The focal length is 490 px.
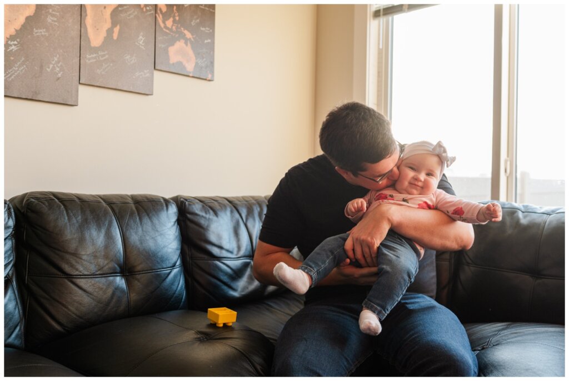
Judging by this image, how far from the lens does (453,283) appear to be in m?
1.86

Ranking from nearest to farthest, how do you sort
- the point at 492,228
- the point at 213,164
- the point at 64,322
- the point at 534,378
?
the point at 534,378 → the point at 64,322 → the point at 492,228 → the point at 213,164

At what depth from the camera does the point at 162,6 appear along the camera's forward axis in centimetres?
229

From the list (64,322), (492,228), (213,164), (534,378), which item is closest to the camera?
(534,378)

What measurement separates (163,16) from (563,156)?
1998 mm

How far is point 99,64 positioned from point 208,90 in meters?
0.60

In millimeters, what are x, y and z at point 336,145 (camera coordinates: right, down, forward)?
(142, -122, 1328)

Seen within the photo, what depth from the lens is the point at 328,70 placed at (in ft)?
10.1

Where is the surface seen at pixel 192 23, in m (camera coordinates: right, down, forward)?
(-0.46, -0.84, 2.44)

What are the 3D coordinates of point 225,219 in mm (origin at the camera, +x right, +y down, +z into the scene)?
(-247, 123, 2045)

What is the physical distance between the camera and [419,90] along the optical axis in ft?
8.99

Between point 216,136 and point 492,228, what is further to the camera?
point 216,136

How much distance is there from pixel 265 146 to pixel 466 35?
1251mm

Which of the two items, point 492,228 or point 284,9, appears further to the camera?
point 284,9

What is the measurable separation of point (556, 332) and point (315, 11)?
236cm

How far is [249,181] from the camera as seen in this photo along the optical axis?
9.05 ft

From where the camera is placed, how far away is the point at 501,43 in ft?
8.03

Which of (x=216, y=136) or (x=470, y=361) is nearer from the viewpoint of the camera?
(x=470, y=361)

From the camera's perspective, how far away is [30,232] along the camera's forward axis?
5.13ft

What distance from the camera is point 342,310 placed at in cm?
132

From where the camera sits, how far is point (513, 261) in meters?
1.75

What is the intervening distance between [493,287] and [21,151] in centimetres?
184

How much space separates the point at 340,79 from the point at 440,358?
7.06ft
